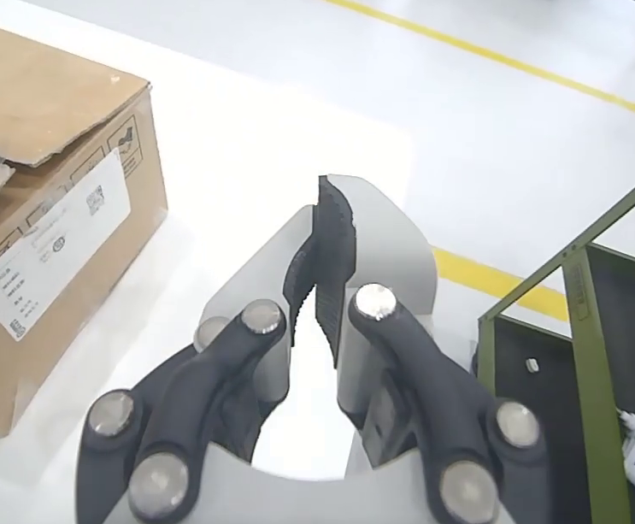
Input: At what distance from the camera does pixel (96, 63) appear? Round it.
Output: 30 centimetres
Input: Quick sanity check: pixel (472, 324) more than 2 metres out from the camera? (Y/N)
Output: N
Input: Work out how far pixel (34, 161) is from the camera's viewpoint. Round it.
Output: 23 centimetres
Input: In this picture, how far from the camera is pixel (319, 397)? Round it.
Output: 37 centimetres
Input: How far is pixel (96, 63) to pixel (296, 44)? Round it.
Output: 165 centimetres
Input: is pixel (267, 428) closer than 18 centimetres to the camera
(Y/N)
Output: N
